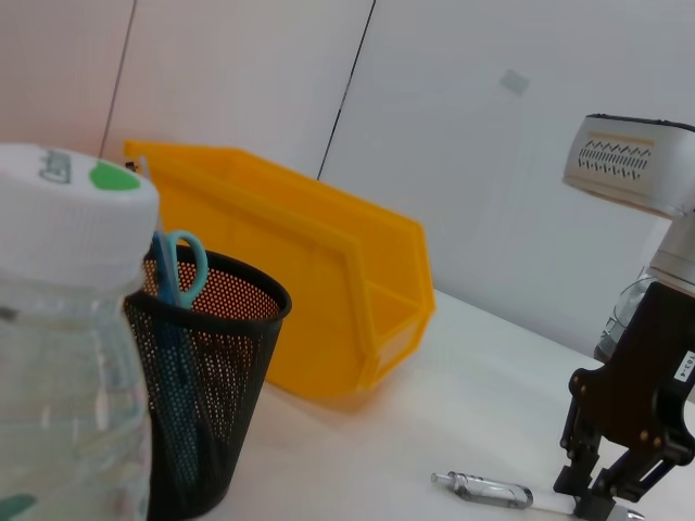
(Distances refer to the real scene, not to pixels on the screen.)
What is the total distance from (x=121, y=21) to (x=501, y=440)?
410mm

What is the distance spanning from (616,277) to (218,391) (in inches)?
23.90

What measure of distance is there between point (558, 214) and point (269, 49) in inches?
15.04

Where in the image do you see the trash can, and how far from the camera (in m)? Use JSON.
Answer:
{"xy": [327, 282], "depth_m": 0.409}

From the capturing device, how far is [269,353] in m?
0.311

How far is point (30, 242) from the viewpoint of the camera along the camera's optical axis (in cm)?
11.0

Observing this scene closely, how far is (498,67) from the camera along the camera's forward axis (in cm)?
78.4

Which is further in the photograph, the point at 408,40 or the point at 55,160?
the point at 408,40

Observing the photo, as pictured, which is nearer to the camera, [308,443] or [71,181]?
[71,181]

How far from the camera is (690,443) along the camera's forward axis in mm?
359

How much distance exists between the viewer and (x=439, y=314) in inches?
28.86

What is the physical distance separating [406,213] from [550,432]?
0.389 metres

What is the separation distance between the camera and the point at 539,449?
491mm

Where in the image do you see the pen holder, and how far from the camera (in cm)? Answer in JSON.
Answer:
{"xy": [207, 392], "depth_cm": 29.2}

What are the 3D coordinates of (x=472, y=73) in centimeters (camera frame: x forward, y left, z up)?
(79.5, -15.9, 22.7)

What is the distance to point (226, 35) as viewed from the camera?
59.1cm

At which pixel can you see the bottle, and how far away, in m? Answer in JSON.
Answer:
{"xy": [65, 359], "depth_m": 0.123}

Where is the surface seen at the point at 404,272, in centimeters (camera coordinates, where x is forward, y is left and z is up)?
(52.1, -5.1, -0.8)

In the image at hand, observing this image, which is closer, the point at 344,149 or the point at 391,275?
the point at 391,275

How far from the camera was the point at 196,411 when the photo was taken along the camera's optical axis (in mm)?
293
